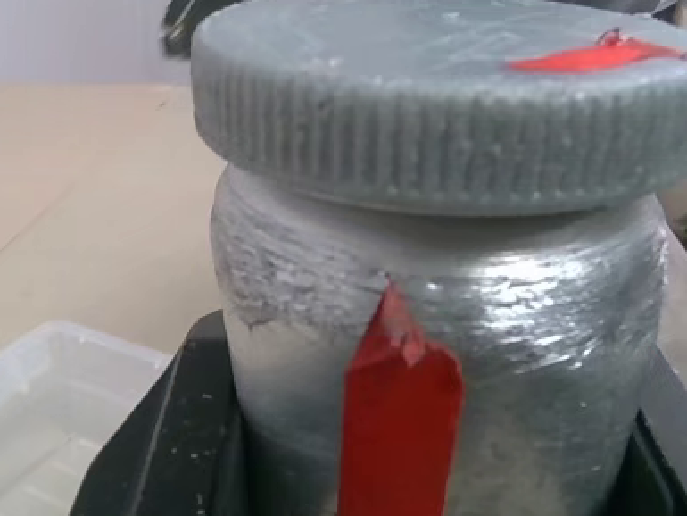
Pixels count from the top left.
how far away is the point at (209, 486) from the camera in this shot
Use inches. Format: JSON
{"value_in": 2.4}
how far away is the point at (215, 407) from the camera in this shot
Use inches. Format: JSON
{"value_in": 2.7}
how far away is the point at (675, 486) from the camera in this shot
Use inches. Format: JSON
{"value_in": 2.4}
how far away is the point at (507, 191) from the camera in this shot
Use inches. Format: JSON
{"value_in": 2.1}
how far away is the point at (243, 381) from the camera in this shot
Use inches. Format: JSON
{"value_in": 2.7}
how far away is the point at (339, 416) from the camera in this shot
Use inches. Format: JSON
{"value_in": 2.4}
